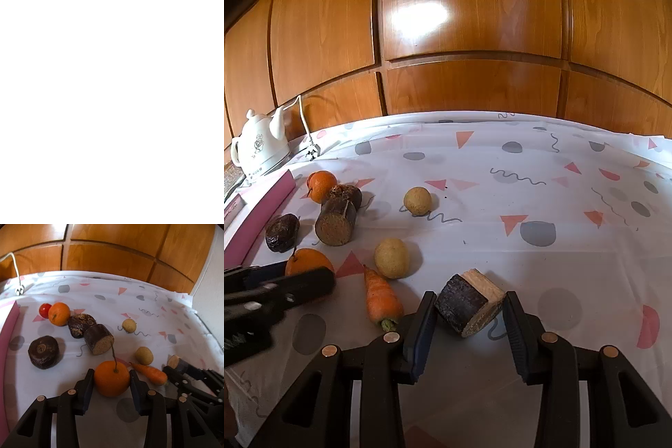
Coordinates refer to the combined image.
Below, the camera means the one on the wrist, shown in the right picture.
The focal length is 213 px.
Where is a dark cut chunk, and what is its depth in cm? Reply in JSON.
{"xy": [468, 303], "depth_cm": 10.0}
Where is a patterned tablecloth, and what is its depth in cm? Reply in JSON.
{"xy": [543, 179], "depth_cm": 23.6}
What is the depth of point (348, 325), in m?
0.111
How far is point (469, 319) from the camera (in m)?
0.098
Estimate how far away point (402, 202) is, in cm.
20.6
